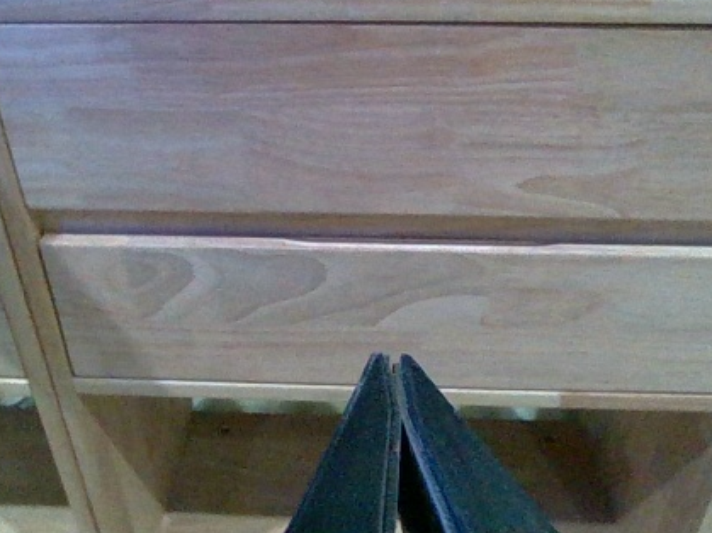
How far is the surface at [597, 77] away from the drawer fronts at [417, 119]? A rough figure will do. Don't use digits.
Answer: eleven centimetres
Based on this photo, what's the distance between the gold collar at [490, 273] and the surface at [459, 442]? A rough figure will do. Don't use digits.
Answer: not in frame
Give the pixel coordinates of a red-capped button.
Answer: no red-capped button visible
